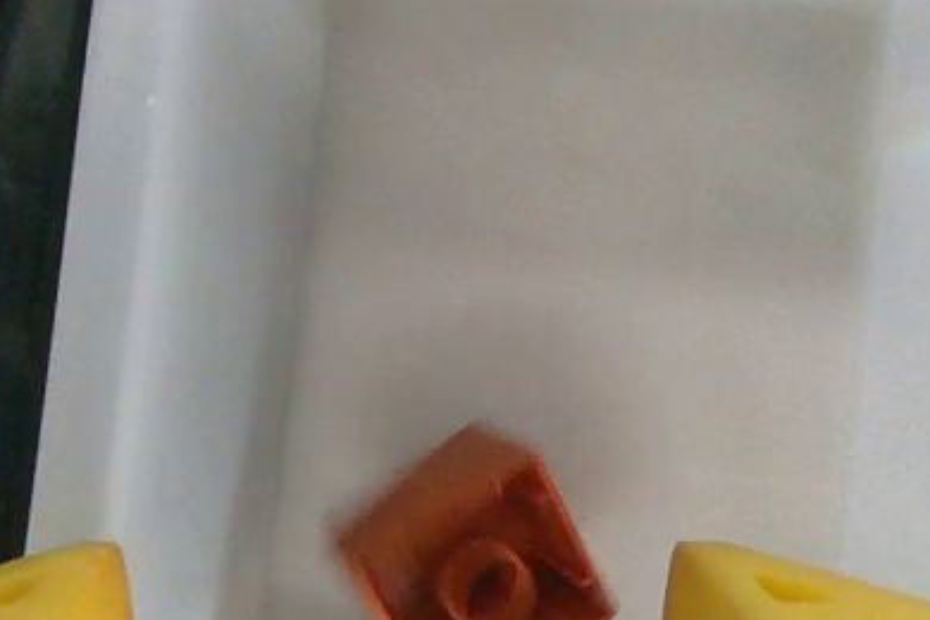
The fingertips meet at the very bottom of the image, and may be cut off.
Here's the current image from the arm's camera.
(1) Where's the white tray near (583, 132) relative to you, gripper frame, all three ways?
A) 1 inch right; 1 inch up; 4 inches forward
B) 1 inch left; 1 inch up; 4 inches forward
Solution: A
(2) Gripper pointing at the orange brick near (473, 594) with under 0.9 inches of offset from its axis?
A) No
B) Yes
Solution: A
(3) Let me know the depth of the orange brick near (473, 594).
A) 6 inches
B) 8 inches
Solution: A
